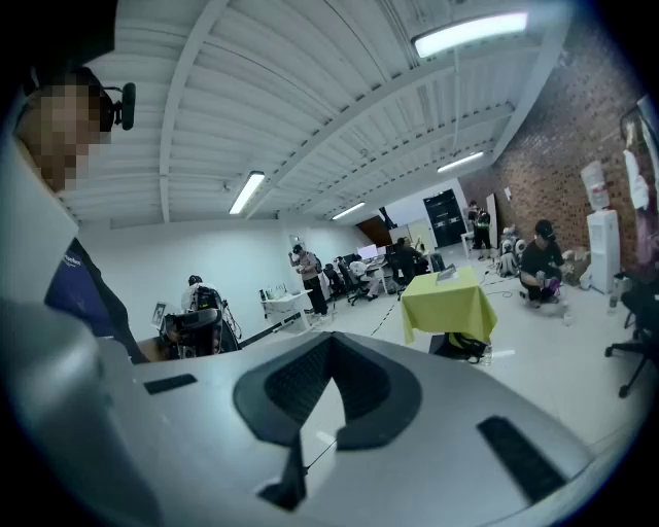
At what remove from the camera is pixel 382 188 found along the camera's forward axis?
172.06 inches

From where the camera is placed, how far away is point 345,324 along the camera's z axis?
269.0 cm

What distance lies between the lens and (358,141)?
219.1cm

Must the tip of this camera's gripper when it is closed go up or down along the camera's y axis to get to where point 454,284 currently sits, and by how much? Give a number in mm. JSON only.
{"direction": "down", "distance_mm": 141}

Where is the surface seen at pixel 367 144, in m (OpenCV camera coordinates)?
(0.628, -1.984, 2.306)

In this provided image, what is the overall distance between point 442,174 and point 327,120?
12.606ft

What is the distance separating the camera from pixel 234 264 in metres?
3.02

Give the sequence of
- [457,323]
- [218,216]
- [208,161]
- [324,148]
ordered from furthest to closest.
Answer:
[218,216] > [324,148] > [208,161] > [457,323]

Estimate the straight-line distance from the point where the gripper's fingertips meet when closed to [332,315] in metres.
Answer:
3.47

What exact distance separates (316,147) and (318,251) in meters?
3.25

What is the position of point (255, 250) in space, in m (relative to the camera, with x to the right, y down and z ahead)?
(-1.767, -0.198, 3.459)

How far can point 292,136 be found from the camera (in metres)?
1.76

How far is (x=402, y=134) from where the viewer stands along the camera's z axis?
2.13m

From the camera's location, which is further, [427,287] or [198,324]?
[427,287]

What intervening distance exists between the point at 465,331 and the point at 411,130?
3.00m

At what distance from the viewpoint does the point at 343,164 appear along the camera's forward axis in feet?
9.17

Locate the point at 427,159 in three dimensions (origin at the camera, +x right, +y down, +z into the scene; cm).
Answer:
(241.0, -248.8, 310.6)

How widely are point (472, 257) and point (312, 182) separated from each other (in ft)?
16.51

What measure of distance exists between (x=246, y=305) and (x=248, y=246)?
132.2 cm

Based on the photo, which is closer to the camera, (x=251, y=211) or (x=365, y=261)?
(x=251, y=211)

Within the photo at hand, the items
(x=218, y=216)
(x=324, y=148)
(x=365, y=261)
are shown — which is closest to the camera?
(x=324, y=148)

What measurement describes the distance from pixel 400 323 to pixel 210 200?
397.7cm

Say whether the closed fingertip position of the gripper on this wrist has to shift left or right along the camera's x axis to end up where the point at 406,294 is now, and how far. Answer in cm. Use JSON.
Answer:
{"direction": "right", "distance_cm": 63.0}

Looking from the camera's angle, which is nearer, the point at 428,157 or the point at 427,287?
the point at 427,287

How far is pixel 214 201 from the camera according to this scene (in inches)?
100.39

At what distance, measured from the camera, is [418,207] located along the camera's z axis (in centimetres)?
641.9

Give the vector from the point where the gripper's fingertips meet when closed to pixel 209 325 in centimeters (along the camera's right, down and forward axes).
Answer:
(-23.7, 8.2, 14.6)
